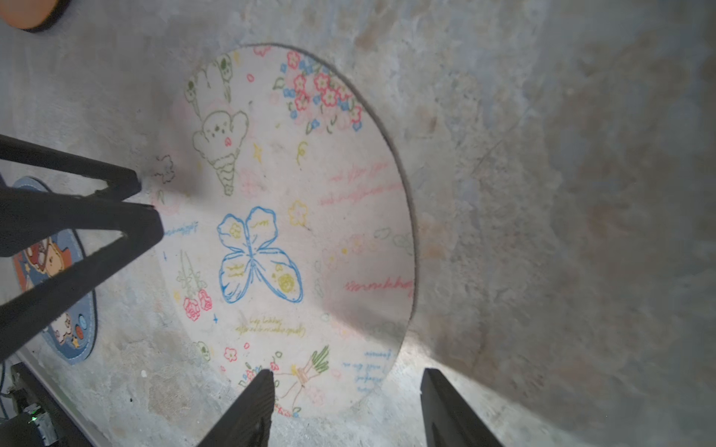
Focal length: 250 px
### Looking at the gripper, is the blue cartoon coaster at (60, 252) off to its left or its right?
left

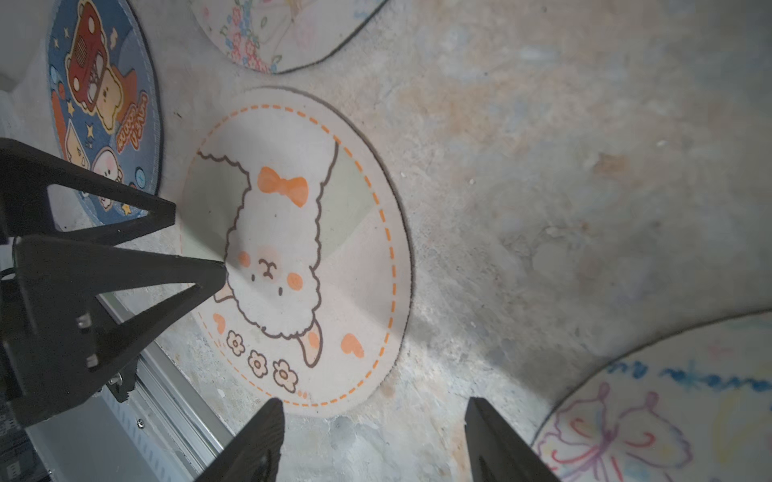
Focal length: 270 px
### Looking at the gripper, is the bunny coaster at (288, 206) off to its left or its right?
left

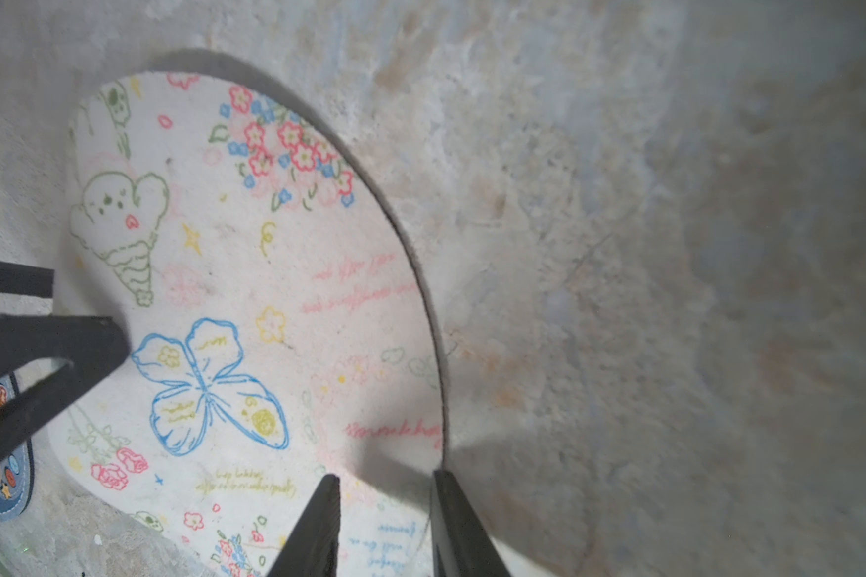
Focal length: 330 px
### Looking at the gripper, is the blue cartoon coaster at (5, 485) off to its left or its right?
left

